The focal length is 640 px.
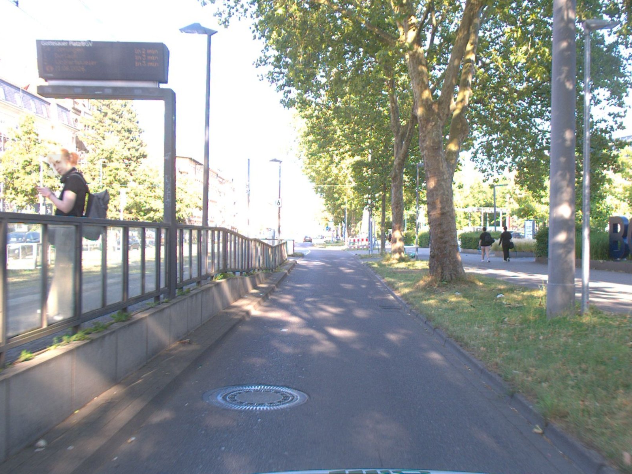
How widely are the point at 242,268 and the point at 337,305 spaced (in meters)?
2.48

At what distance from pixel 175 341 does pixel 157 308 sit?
59 cm

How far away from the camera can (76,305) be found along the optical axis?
17.4 ft

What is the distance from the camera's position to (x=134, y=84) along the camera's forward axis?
8.49m

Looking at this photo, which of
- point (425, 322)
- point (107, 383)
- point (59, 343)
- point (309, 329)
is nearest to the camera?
point (59, 343)

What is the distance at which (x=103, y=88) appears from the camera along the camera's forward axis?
27.8 feet

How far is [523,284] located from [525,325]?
746 cm

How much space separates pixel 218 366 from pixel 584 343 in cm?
445

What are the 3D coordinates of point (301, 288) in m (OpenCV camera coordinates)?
(-0.43, 1.45, 18.73)

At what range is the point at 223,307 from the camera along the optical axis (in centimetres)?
1165

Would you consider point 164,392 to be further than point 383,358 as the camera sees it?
No

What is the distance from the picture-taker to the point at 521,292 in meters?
14.5

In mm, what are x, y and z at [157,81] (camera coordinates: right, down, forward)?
(-2093, -1957, 8501)

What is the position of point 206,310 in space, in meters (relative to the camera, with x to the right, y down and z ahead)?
(-1.72, 1.09, 10.10)

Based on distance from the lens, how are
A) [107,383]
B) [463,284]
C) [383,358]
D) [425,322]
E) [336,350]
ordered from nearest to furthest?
[107,383] < [383,358] < [336,350] < [425,322] < [463,284]

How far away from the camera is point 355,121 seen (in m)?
39.4

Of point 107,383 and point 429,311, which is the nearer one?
point 107,383

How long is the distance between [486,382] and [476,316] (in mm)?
4032

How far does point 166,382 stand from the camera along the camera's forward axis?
6.14 meters

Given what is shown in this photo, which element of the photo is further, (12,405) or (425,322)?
(425,322)

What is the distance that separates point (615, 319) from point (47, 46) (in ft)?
28.3

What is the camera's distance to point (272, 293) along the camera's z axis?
56.1 ft

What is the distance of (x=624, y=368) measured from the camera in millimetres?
6318
